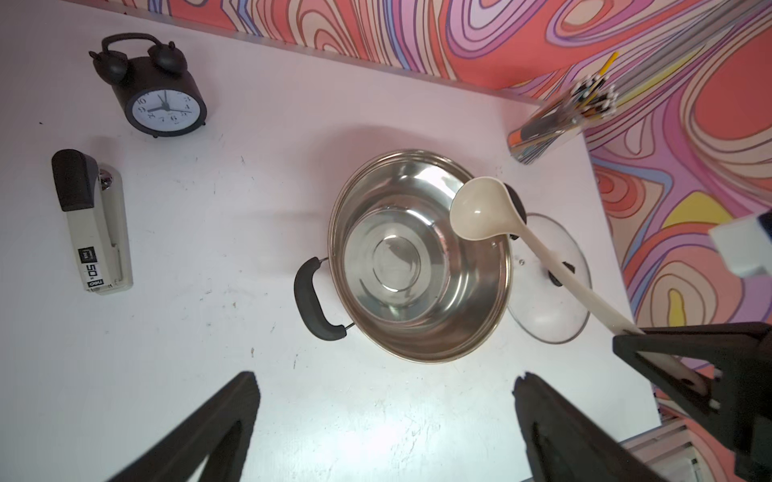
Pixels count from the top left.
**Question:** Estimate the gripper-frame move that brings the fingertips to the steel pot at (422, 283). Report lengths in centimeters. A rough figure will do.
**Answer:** In the gripper's frame, the offset from the fingertips to the steel pot at (422, 283) is 6 cm to the right, 18 cm down and 31 cm forward.

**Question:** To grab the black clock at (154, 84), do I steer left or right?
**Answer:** My answer: left.

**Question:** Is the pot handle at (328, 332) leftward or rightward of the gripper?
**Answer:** Left, that's it.

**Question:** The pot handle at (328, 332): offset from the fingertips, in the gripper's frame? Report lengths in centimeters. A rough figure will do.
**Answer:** In the end effector's own frame, reaching the pot handle at (328, 332) takes a move of 6 cm to the left, 12 cm down and 14 cm forward.

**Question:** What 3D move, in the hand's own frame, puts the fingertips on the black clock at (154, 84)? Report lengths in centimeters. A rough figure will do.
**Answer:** The TCP reaches the black clock at (154, 84) after a tool-frame translation of 27 cm to the left, 9 cm up and 29 cm forward.

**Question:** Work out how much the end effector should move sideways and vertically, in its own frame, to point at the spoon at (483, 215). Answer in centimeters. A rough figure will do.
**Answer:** In gripper coordinates, pointing the fingers straight at the spoon at (483, 215) calls for a shift of 13 cm to the right and 5 cm down.

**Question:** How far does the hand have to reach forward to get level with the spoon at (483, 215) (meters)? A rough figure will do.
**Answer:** 0.28 m along the approach axis.

